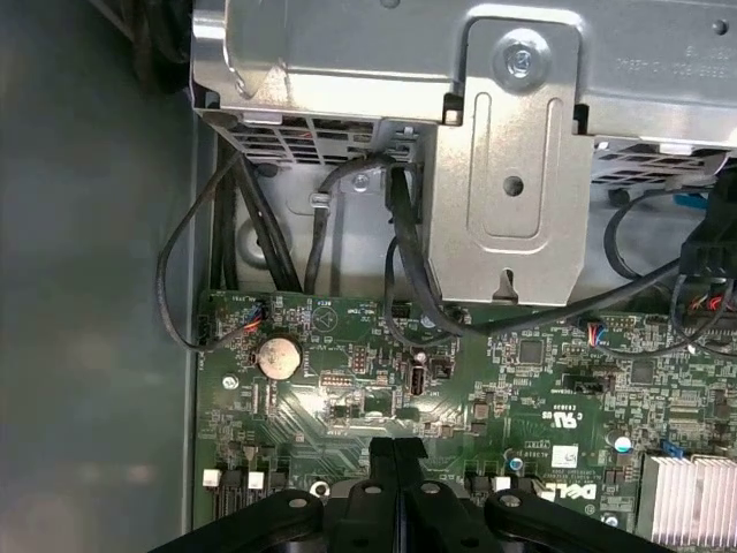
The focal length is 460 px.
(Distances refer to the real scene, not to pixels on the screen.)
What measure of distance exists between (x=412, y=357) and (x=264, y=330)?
0.074 metres

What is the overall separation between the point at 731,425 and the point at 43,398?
0.987 feet

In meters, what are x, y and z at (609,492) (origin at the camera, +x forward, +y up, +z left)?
(0.235, -0.109, -0.127)

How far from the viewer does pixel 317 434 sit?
0.228m

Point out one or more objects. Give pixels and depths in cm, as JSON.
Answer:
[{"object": "green board", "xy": [347, 403], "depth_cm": 22.7}]

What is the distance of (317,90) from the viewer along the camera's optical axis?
0.137 meters

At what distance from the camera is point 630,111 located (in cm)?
14.1

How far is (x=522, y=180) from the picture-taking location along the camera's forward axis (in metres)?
0.139

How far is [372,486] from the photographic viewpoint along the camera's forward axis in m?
0.118

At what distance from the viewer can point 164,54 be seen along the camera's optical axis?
0.458ft

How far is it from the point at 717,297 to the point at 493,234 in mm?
157

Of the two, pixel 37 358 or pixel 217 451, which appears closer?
pixel 37 358

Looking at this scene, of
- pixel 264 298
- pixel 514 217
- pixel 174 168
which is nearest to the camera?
pixel 514 217

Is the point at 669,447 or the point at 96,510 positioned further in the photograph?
the point at 669,447

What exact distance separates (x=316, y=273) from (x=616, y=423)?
173mm

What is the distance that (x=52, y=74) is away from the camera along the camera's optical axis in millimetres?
111

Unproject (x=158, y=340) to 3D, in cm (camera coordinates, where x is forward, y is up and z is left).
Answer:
(18.2, -2.3, 8.4)

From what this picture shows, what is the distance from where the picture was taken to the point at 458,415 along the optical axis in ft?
0.752
